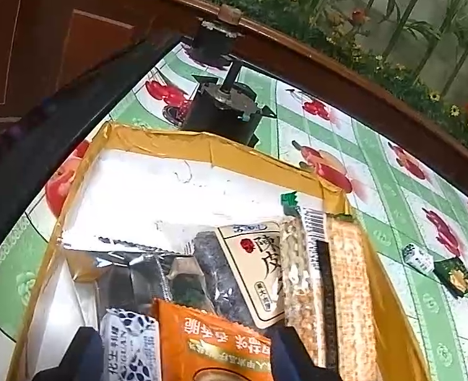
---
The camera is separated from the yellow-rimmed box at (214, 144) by 10 in.
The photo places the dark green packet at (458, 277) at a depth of 14 in.
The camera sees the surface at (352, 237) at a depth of 8 in.
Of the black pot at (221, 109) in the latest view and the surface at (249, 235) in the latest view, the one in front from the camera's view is the surface at (249, 235) in the latest view.
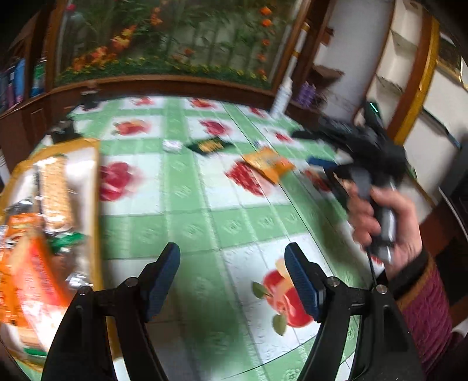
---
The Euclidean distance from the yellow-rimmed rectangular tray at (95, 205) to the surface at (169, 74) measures 48 in.
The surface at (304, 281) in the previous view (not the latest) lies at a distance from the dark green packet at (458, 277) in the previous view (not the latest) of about 12 in.
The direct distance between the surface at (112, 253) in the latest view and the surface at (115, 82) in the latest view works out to 48 in.
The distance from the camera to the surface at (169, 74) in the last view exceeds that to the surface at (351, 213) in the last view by 31 in.
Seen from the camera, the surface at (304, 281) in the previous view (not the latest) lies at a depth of 7 in.
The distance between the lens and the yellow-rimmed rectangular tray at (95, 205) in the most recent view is 6 in.
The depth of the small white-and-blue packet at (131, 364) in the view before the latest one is 5 in.
